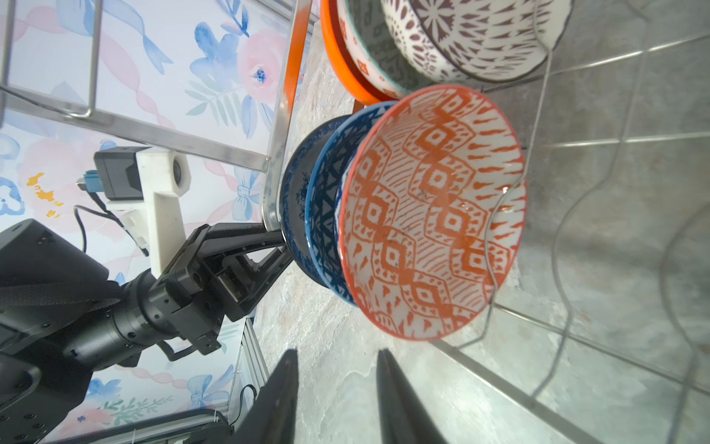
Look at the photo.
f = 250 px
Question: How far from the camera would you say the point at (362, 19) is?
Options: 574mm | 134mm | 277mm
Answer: 134mm

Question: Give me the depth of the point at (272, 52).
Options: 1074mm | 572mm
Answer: 572mm

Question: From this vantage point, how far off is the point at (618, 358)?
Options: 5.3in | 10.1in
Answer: 5.3in

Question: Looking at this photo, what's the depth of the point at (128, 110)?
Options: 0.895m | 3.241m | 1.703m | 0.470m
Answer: 0.470m

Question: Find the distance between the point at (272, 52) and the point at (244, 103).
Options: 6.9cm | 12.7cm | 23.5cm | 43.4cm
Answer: 12.7cm

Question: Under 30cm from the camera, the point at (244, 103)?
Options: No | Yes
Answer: No

